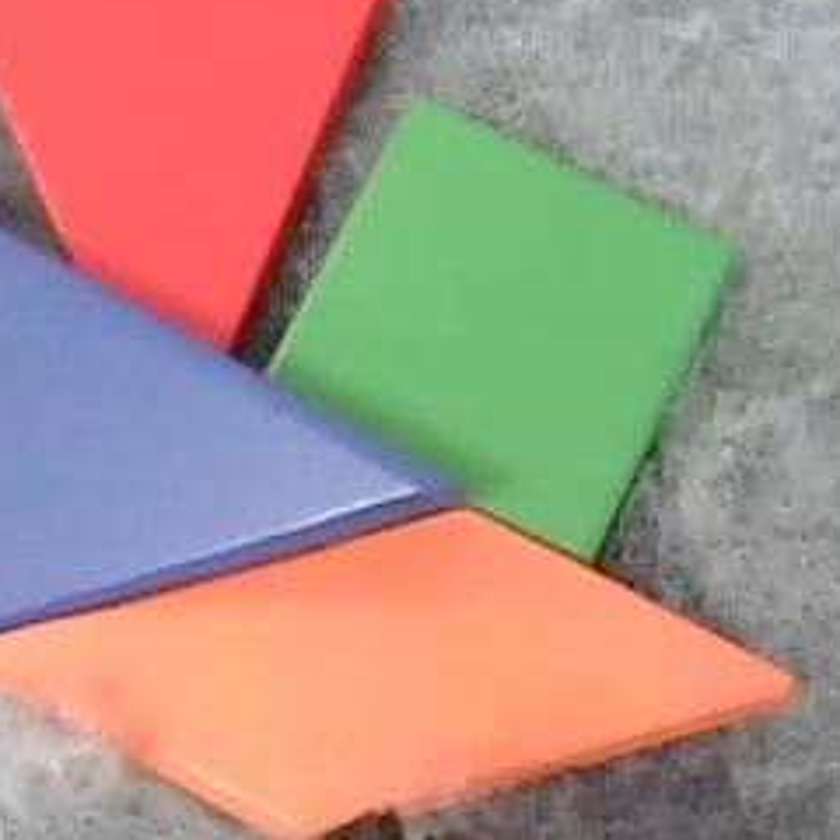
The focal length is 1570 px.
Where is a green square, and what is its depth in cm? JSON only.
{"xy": [505, 313], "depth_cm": 14.9}
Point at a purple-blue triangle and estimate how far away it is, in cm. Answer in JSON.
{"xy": [99, 460], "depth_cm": 13.9}
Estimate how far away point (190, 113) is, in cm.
15.3
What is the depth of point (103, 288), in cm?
14.0
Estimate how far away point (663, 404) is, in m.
0.149
